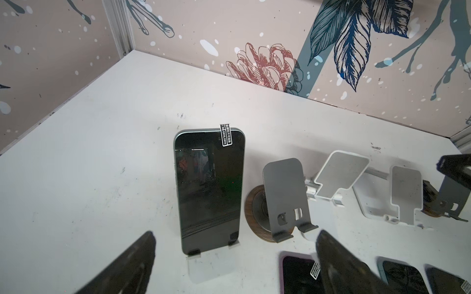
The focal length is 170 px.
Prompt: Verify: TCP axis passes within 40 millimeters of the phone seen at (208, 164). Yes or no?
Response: yes

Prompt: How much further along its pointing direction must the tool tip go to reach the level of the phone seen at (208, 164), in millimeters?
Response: 81 millimeters or so.

